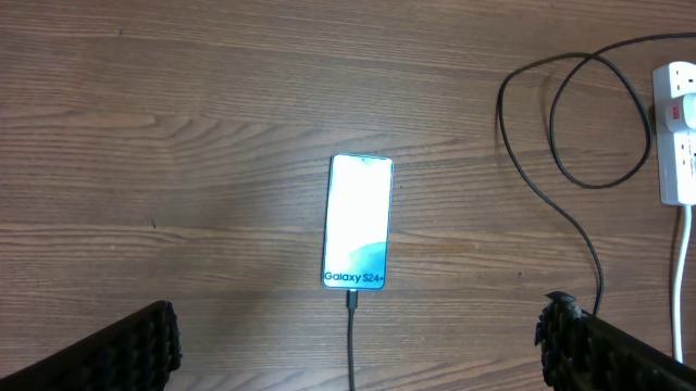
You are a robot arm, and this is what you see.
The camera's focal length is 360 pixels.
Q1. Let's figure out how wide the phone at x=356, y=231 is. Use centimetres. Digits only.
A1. 7.4

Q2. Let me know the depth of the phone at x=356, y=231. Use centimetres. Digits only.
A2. 41.7

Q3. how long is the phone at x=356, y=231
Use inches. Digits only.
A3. 6.1

